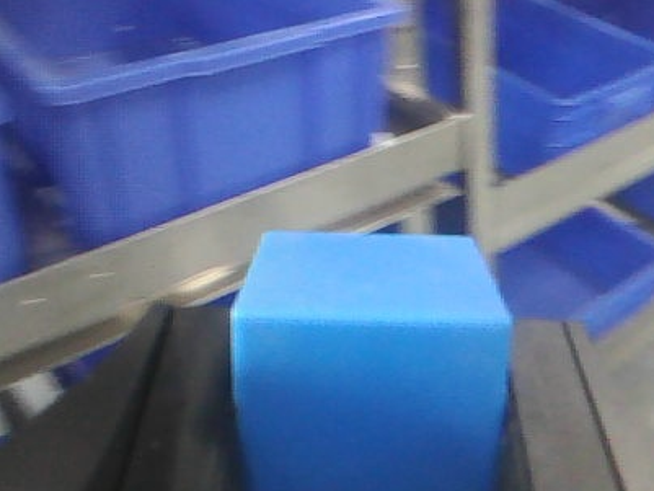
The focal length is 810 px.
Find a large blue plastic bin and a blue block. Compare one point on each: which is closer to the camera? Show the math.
Large blue plastic bin: pixel (180, 69), depth ≈ 66.8 cm
Blue block: pixel (372, 340), depth ≈ 9.8 cm
Depths: 9.8 < 66.8
Closer to the camera: blue block
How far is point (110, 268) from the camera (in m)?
0.710
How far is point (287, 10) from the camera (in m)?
0.936
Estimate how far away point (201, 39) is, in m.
1.091
